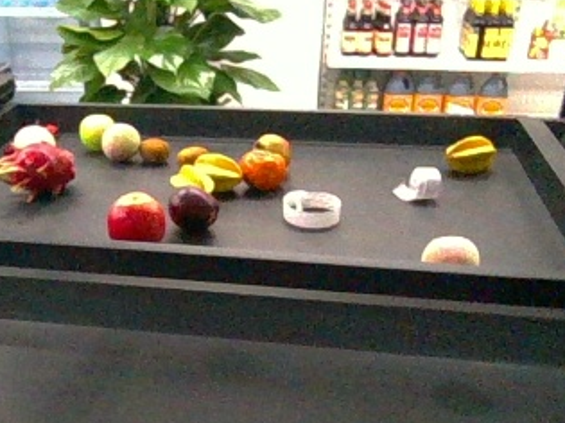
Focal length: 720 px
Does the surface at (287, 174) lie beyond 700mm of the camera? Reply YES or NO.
YES

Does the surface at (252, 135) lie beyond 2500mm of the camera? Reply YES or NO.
NO

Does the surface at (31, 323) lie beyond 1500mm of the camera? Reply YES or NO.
NO

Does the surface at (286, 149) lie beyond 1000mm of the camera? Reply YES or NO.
YES

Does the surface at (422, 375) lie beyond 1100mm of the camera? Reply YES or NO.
NO

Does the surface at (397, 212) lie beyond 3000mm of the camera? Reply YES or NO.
NO

